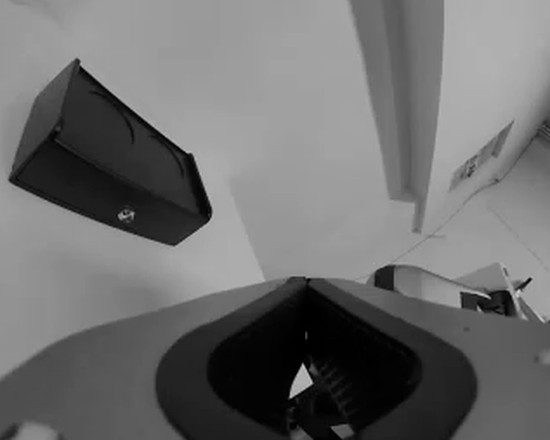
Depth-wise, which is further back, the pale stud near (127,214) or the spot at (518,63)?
The spot at (518,63)

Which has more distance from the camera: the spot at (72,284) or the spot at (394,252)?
The spot at (394,252)

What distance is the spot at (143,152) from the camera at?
31.2 centimeters

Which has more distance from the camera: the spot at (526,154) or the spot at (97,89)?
The spot at (526,154)

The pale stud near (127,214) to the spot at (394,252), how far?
203.4 centimeters

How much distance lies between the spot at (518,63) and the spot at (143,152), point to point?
131.1 centimeters

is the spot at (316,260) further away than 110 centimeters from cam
Yes

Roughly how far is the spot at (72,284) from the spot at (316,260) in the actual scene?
164.4 centimeters

